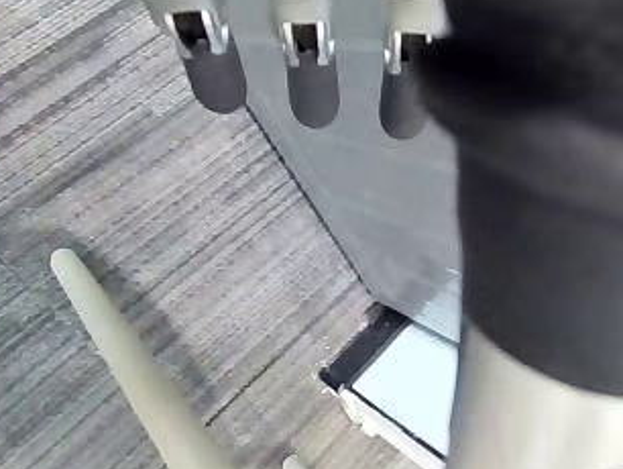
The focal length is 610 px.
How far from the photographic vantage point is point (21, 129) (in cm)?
54.9

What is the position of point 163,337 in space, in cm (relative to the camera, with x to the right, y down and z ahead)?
(-14.9, 10.6, 64.8)

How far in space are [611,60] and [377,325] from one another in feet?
2.380

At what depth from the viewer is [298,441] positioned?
75.9 cm

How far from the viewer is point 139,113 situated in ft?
1.939

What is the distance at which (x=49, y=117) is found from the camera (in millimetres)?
557

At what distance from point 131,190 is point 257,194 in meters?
0.128

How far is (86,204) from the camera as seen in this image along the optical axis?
0.585 m

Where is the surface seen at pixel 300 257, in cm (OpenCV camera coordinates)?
(-1.2, 2.7, 70.7)

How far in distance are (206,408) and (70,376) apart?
5.88 inches

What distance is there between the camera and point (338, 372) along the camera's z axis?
743 millimetres

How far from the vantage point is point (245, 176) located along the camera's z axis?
65.6cm

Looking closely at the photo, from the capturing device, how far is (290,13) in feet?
0.484

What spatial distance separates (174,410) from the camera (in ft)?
1.249

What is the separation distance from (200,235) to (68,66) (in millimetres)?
196

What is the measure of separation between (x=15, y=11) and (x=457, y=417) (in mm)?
552

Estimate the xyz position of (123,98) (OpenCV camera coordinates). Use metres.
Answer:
(-0.170, -0.123, 0.582)

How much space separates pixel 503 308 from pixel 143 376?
1.265 feet
